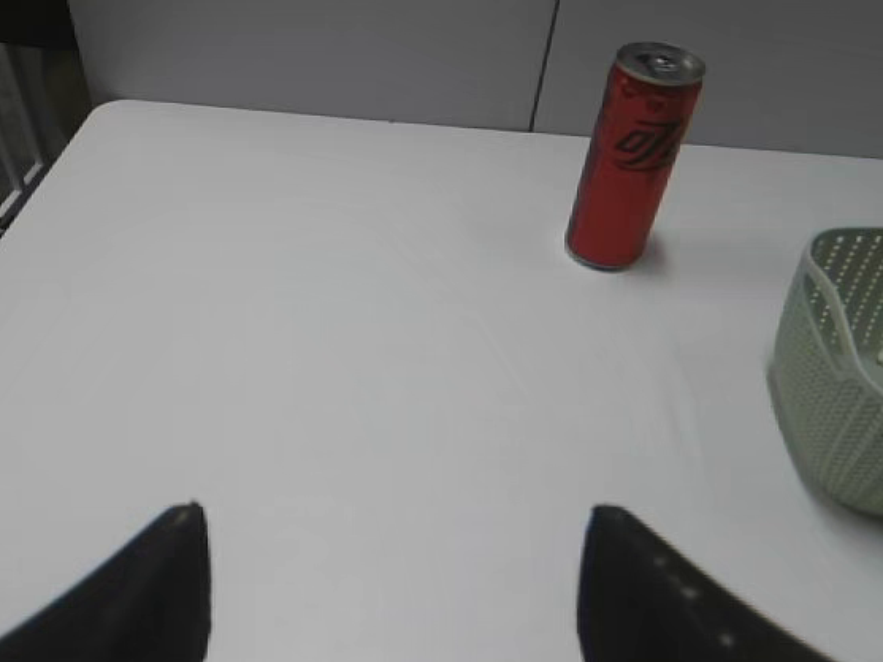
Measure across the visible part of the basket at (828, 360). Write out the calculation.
True span ≈ 14.0 cm
Opposite edges: (826, 232), (826, 493)
Apparent span = 493 − 232 = 261 px
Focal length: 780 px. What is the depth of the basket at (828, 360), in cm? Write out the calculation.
Distance from the camera = focal length × true span / apparent span = 780 × 14.0 / 261 = 41.8 cm
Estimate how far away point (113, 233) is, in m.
0.543
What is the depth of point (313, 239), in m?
0.550
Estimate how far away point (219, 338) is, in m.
0.475
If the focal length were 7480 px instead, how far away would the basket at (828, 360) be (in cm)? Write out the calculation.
Distance from the camera = focal length × true span / apparent span = 7480 × 14.0 / 261 = 401.2 cm
